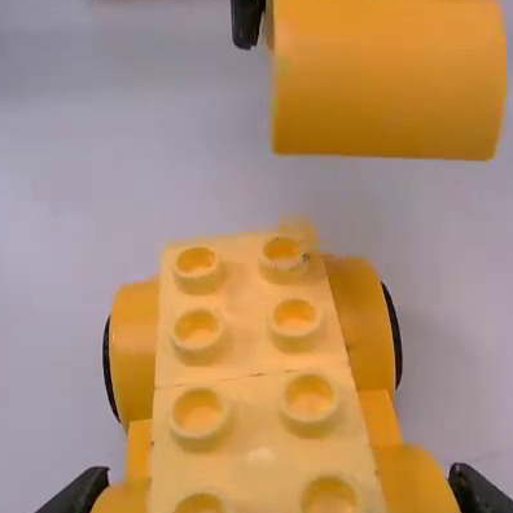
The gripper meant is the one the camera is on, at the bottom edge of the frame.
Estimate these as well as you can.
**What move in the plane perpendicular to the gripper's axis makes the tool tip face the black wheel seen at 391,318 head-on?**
0.9 in right; 0.9 in up.

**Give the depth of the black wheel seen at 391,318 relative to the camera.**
~4.3 in.

